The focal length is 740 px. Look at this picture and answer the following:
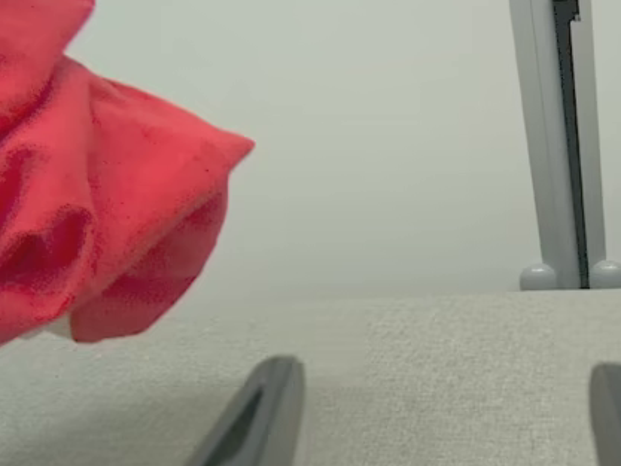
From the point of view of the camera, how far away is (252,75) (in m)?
0.755

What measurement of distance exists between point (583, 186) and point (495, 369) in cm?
38.1

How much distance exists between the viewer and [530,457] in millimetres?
274

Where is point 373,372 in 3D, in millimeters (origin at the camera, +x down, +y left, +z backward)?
(71, -31, -371)

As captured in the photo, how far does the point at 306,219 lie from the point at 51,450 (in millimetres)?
446

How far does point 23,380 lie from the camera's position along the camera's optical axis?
1.565 feet

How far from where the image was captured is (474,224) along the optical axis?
0.716 m

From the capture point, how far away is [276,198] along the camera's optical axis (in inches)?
31.50

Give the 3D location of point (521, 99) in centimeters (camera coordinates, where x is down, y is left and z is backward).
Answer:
(-12.2, -18.9, -65.2)

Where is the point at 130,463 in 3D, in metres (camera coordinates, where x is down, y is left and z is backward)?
(0.108, 0.084, -0.352)

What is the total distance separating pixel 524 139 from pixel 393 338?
13.10 inches

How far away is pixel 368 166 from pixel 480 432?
466 mm

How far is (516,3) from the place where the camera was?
2.051 ft

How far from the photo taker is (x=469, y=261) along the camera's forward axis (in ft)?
2.409

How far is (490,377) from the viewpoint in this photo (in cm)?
33.8

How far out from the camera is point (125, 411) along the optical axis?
1.312 feet

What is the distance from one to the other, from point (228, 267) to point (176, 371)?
0.426 metres

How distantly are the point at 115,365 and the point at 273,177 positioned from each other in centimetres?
36.4
